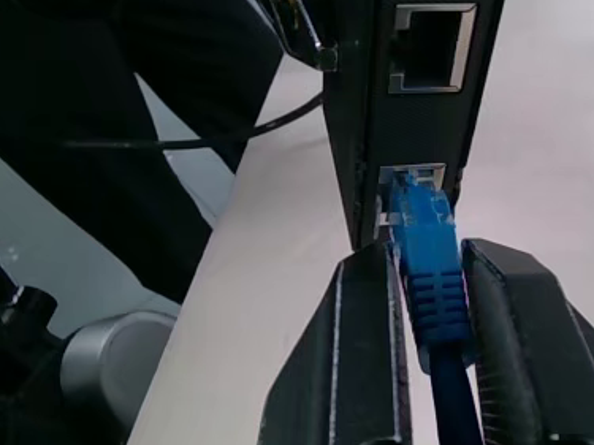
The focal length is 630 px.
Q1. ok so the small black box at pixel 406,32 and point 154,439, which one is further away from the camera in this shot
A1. Point 154,439

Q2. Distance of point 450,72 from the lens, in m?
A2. 0.089 m

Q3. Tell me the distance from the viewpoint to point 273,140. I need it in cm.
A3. 34.1 cm

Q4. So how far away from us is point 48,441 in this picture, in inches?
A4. 14.9 in

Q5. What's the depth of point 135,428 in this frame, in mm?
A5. 243 mm

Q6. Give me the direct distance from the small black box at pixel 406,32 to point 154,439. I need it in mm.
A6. 198 mm

